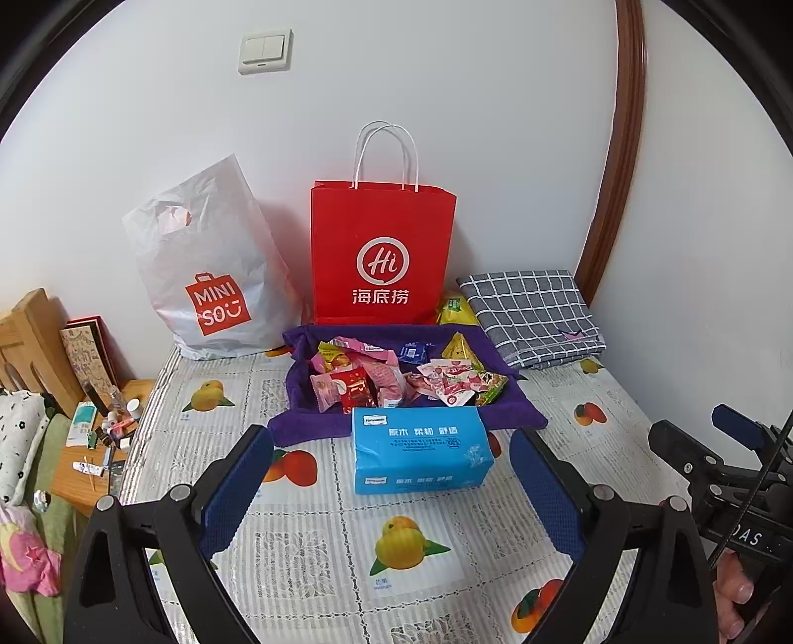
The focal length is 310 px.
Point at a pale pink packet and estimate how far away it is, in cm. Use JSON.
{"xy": [386, 356], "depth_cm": 44.0}
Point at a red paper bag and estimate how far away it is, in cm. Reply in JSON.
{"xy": [378, 238], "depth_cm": 44.9}
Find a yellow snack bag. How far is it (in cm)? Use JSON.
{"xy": [452, 309], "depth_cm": 58.8}
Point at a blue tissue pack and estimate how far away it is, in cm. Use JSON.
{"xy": [406, 448], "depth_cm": 30.8}
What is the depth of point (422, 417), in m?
0.345
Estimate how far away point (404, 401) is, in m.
0.421
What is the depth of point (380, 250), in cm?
46.1
